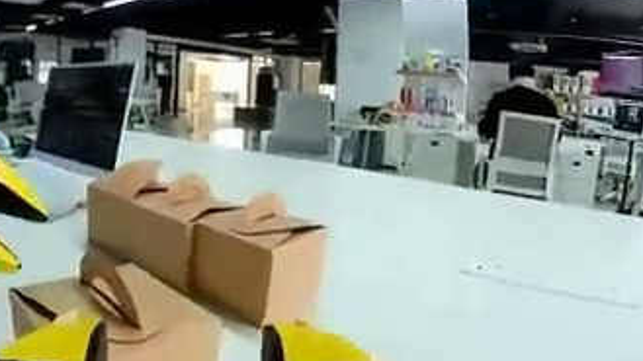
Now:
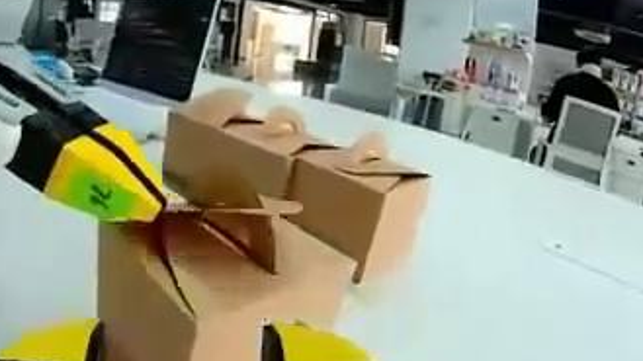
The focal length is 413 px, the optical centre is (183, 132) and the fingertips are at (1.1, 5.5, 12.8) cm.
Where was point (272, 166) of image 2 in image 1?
[174, 233]
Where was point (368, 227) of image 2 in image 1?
[262, 284]
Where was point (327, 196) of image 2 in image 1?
[224, 257]
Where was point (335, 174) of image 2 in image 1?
[229, 236]
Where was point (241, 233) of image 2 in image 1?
[121, 301]
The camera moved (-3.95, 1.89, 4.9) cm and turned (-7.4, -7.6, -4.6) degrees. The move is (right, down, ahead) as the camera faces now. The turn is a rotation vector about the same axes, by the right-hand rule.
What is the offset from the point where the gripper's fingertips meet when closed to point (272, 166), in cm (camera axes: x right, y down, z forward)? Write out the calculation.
In image 1: (174, 233)
Lens distortion: small
Corrected for the turn = (174, 233) rotated by (7.4, 7.6, 4.6) degrees = (223, 179)
Disparity in x = 223 - 272 = -49 px
Pixels from centre = 223 - 183 = 40 px
Depth = (focal length * move right - pixels from centre * move ahead) / disparity = (413 * (-3.95) - 40 * 4.9) / (-49) = (-1631.35 - 196) / (-49) = -1827.35 / (-49) = 37.3 cm
Right of the camera: about 8.2 cm
Down from the camera: about 3.2 cm
Offset = (right, down, depth) - fingertips = (8.2, 3.2, 37.3) - (1.1, 5.5, 12.8) = (7.1, -2.3, 24.5) cm
If I closed now, would that point be between the fingertips? no
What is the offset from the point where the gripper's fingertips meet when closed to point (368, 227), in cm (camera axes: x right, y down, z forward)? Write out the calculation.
In image 1: (262, 284)
Lens distortion: too large to triangulate
Depth: about 29.6 cm
Right of the camera: about 14.6 cm
Down from the camera: about 7.5 cm
Offset = (right, down, depth) - fingertips = (14.6, 7.5, 29.6) - (1.1, 5.5, 12.8) = (13.5, 2.0, 16.8) cm
If I closed now, would that point be between the fingertips? no
